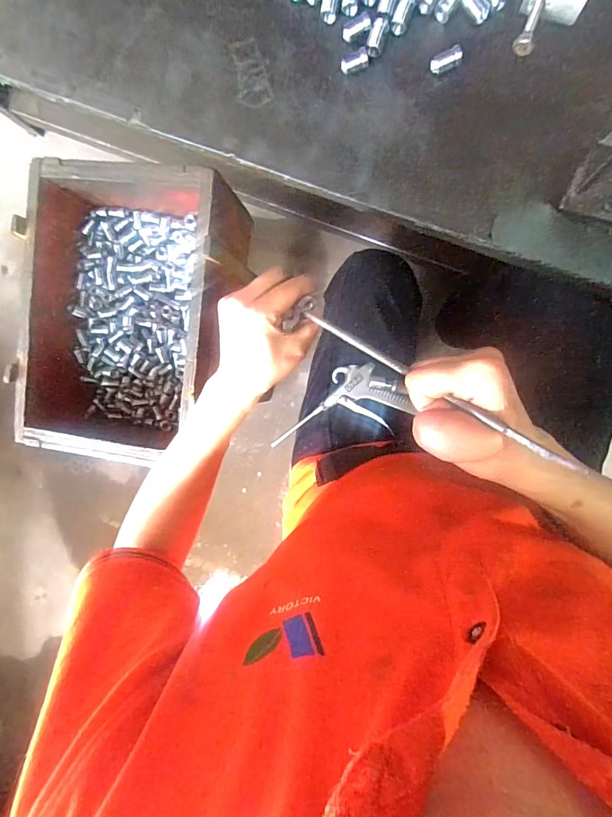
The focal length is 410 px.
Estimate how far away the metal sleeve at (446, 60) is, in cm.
35.6
